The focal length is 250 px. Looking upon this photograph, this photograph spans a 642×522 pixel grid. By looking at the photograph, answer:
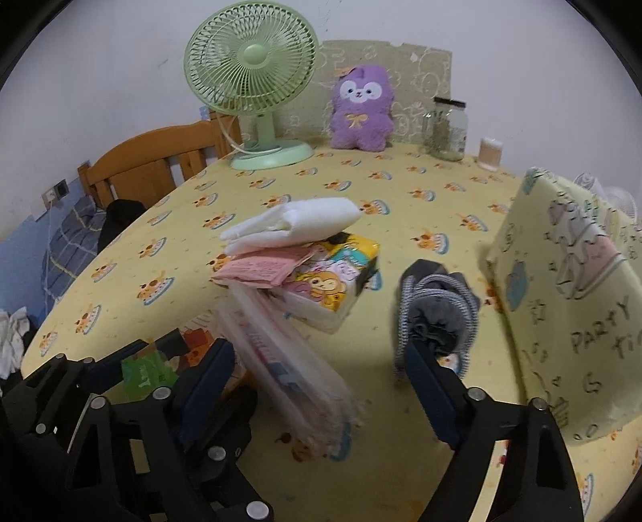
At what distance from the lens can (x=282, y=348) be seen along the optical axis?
0.363 ft

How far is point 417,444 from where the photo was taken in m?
0.094

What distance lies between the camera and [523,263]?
118mm

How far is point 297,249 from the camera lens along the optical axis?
0.533 feet

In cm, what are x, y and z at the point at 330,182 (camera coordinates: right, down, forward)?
(1.6, -13.5, 33.7)

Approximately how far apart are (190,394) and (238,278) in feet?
0.322

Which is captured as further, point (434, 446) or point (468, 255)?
point (468, 255)

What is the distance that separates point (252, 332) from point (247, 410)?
0.040 metres

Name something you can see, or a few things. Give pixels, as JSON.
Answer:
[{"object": "clear plastic packet", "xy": [289, 361]}, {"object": "yellow fabric bin", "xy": [561, 289]}]

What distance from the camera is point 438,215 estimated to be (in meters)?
0.255

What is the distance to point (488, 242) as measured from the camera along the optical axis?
21.3 centimetres

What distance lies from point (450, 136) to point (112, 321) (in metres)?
0.613

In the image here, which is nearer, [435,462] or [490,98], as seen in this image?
[435,462]

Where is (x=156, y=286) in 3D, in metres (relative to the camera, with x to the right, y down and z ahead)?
(-0.151, 0.009, 0.193)

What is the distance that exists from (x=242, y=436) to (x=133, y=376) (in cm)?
7.2

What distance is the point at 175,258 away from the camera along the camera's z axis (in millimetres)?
222

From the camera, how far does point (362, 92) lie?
0.411m

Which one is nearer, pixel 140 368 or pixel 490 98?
pixel 140 368
